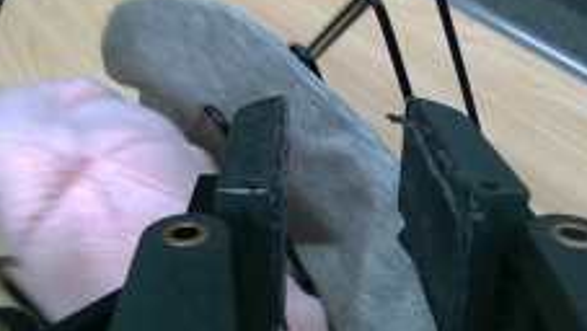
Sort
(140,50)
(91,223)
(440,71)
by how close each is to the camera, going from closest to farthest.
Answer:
(91,223) < (140,50) < (440,71)

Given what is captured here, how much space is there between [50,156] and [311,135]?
72 mm

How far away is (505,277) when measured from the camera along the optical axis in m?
0.078

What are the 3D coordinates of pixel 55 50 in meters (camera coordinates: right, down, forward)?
(-0.173, -0.084, 0.401)

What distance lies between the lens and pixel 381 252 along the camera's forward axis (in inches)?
6.26

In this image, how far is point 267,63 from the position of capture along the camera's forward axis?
166mm

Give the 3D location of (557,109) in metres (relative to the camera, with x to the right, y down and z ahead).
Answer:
(0.172, -0.037, 0.363)

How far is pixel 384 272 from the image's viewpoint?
0.525 feet

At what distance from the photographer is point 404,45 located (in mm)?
395

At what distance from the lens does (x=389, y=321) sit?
0.163 m

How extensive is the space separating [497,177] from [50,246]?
0.089 m

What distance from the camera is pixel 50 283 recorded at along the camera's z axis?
120 mm

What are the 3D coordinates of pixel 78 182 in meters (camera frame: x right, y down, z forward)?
(-0.046, 0.003, 0.122)

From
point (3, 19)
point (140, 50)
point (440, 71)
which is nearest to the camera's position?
point (140, 50)

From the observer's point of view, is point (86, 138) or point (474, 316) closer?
point (474, 316)

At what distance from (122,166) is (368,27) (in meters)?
0.309

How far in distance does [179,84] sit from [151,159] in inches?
2.62

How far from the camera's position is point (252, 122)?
9.5 cm

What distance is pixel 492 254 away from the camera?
77 mm

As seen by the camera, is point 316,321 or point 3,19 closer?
point 316,321

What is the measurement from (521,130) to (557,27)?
38.15 inches

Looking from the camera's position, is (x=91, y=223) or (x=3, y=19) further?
(x=3, y=19)

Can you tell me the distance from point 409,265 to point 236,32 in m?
0.087
